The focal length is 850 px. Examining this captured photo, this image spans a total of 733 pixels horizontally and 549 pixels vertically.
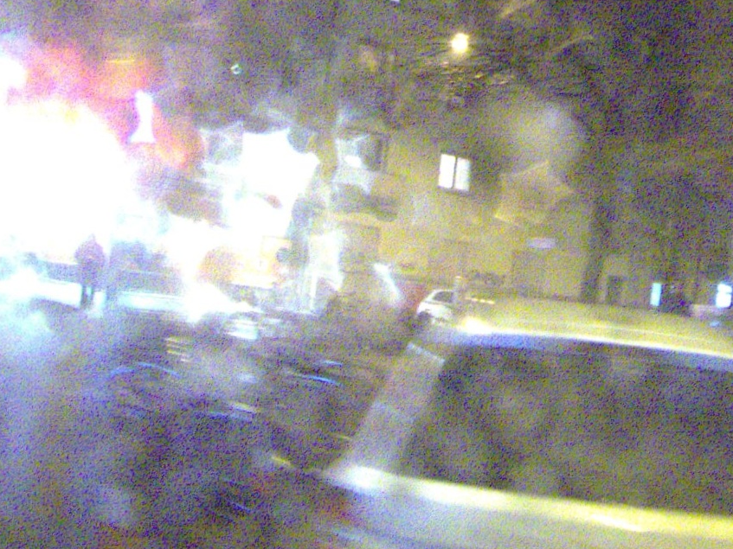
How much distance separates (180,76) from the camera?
3.08 m

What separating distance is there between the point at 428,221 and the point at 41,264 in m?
13.8

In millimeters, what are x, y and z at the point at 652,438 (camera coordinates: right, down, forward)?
(1122, 623, 3212)

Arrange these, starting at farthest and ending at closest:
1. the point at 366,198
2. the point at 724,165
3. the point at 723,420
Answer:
the point at 366,198 > the point at 724,165 > the point at 723,420

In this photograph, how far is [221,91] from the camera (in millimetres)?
3167

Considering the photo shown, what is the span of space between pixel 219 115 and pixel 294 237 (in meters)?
28.8

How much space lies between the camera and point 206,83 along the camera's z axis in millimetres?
3182

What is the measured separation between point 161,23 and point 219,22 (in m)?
0.25

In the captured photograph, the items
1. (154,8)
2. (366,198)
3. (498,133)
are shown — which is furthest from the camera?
(498,133)

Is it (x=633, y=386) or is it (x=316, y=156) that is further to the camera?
(x=316, y=156)

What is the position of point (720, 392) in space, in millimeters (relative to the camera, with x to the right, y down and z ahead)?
(1016, 324, 2322)

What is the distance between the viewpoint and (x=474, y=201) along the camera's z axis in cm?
3492

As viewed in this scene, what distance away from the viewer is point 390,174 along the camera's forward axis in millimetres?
32942

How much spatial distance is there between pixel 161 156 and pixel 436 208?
33.9 feet

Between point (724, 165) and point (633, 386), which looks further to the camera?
point (724, 165)

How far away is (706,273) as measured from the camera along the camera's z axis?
1589 inches

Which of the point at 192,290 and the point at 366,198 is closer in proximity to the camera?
the point at 192,290

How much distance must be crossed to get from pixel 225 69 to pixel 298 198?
27.9m

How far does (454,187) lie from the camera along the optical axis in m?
34.8

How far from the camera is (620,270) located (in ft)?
125

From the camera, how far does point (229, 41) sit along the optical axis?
321 centimetres

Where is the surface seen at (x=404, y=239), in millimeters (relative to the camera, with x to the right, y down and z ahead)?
(1581, -1287, 33802)

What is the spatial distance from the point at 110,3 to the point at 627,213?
123 feet
